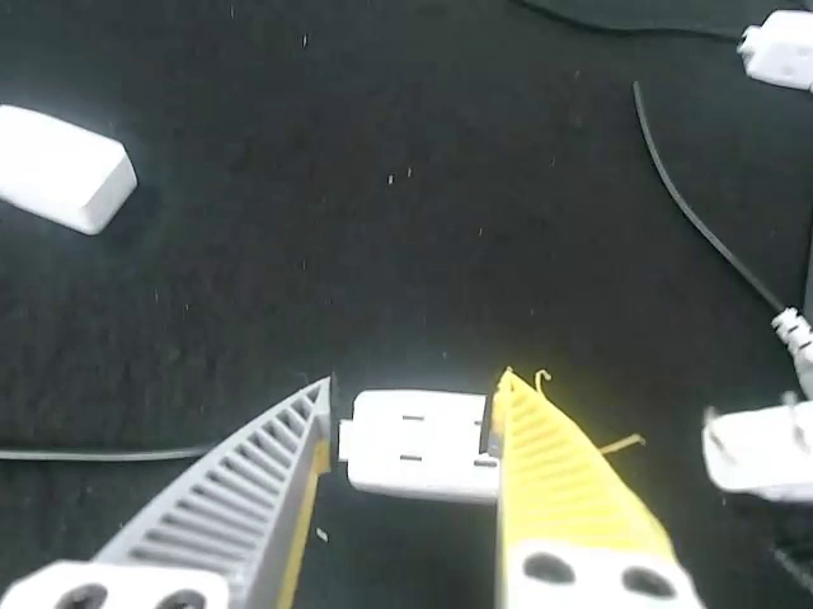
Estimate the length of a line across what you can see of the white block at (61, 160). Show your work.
Actual size ≈ 3.3 cm
Opposite edges: (41, 215), (75, 126)
Size in the image = sqrt((75 - 41)^2 + (215 - 126)^2) = 95 px
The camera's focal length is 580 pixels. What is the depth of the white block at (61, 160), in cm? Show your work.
Distance = focal length * actual size / size in the image = 580 * 3.3 / 95 = 20.1 cm
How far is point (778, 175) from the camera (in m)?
0.266
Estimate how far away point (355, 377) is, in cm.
19.4
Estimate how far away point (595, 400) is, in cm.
20.2
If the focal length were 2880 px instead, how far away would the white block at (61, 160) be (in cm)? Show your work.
Distance = focal length * actual size / size in the image = 2880 * 3.3 / 95 = 100.0 cm
